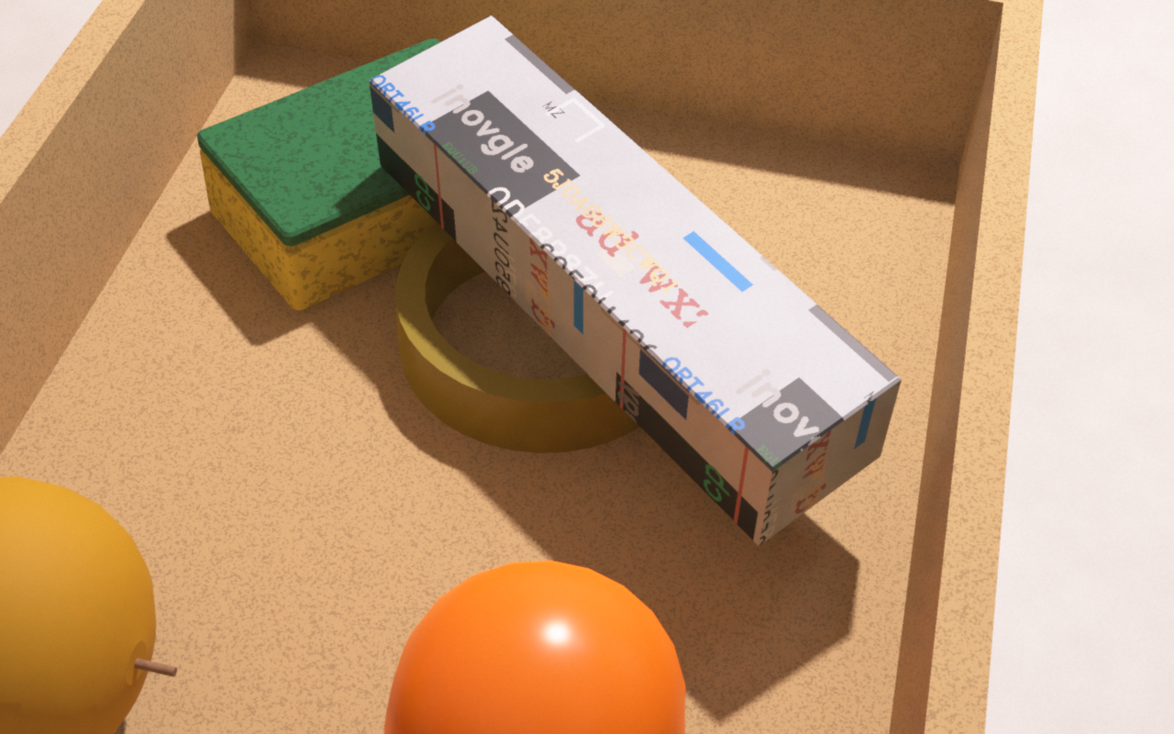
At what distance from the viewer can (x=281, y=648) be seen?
0.460 metres

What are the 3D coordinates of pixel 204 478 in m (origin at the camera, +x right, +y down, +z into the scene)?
(-0.115, 0.034, 0.499)

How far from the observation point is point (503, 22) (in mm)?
610

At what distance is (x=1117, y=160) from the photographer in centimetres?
61.9

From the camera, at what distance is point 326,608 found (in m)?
0.469

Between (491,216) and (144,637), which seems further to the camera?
(491,216)

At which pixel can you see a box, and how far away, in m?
(635, 278), 0.464 m

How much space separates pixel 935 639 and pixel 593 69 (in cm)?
30.0

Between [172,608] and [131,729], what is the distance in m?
0.039

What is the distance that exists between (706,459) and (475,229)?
107 millimetres

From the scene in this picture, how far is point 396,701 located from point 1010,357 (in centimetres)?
18.8

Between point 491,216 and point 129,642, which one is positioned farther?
point 491,216

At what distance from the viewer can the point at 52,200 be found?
50.3 centimetres

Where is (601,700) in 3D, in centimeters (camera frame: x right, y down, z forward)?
(0.3, 7.5, 37.0)

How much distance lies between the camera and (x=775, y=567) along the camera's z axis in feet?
1.590

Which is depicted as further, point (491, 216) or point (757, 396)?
point (491, 216)

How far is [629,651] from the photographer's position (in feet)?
1.246

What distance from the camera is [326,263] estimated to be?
1.764 feet
